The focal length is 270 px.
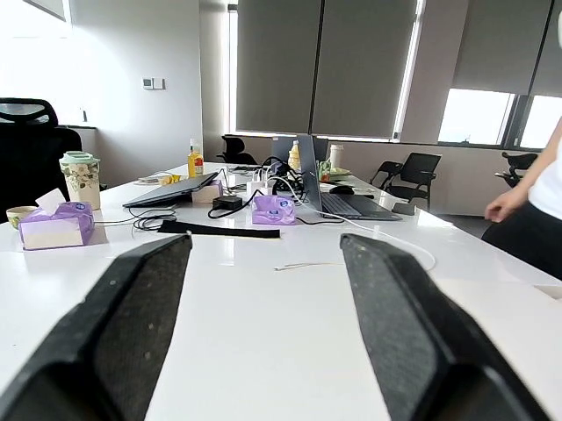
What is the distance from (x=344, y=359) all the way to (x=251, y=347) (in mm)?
101

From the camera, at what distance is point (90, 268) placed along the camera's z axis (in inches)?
17.39

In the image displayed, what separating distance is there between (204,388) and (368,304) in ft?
0.74

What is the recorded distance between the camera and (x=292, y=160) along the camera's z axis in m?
1.34

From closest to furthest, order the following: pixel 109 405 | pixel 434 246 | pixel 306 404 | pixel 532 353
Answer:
pixel 109 405 → pixel 306 404 → pixel 532 353 → pixel 434 246

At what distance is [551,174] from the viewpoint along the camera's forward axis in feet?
2.44

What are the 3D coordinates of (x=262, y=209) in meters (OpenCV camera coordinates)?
(-0.028, -0.045, 0.707)

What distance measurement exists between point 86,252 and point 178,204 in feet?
1.17

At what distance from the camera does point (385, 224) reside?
29.73 inches

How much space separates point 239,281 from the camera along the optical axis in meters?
0.42

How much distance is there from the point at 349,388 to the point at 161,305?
24.1 cm

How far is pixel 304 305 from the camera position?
0.37 m

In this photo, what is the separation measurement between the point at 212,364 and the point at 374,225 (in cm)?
60.7

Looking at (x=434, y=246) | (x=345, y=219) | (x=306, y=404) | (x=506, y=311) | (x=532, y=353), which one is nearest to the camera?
(x=306, y=404)

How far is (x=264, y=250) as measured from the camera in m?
0.54

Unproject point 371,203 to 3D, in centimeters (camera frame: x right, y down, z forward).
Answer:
(35.7, -8.3, 96.5)

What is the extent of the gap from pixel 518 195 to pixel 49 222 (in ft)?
4.02

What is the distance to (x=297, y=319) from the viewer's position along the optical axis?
342 mm

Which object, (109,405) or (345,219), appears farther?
(345,219)

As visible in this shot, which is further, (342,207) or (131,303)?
(342,207)

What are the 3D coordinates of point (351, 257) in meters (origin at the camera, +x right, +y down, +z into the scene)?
(0.027, 0.011, 0.091)

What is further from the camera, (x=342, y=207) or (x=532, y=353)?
(x=342, y=207)

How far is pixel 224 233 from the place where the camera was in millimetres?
625
